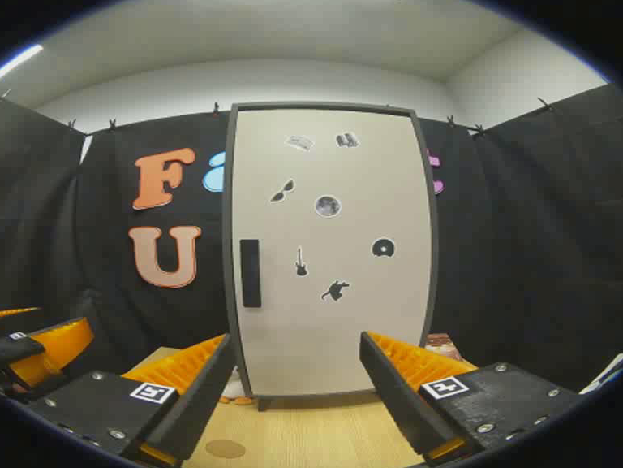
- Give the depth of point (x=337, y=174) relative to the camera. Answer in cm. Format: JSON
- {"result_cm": 42.8}
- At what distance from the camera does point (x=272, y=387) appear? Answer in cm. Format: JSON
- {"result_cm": 42.2}
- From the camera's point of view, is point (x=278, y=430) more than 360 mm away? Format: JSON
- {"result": true}
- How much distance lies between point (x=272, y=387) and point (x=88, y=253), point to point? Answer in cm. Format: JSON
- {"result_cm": 100.9}
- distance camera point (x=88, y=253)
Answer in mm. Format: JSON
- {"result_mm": 813}
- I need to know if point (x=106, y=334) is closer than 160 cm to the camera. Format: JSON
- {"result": true}
